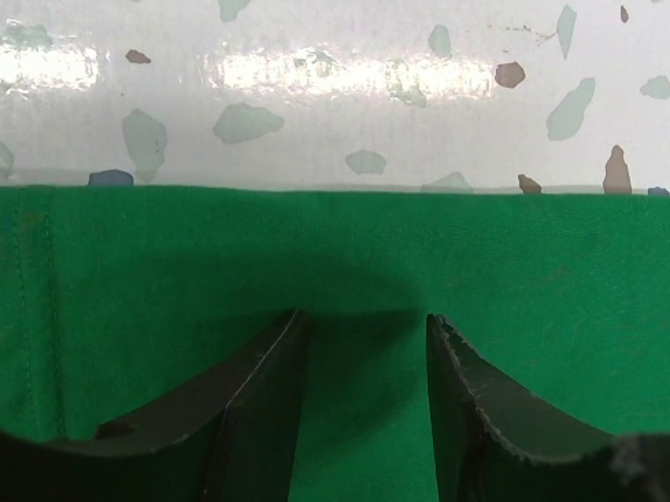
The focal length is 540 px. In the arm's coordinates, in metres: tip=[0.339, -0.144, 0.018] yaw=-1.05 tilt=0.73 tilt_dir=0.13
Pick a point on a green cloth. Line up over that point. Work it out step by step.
Green cloth: pixel (647, 313)
Where the gripper would land: (359, 317)
Offset right in the image ≈ 0.106 m
Offset up in the image ≈ -0.010 m
Image right, in the arm's axes = (cos(yaw), sin(yaw)) = (cos(-1.05), sin(-1.05)) = (0.498, -0.867)
Image up, in the arm's axes = (-sin(yaw), cos(yaw)) = (0.867, 0.498)
Move = offset right * image right + offset up * image up = 0.106 * (0.498, -0.867) + (-0.010) * (0.867, 0.498) = (0.044, -0.097) m
New position = tip + move = (0.339, -0.144) + (0.044, -0.097) = (0.383, -0.241) m
Distance to move = sqrt(0.044^2 + (-0.097)^2) = 0.107 m
Lined up already (within 0.02 m)? 0.107 >= 0.02, so no
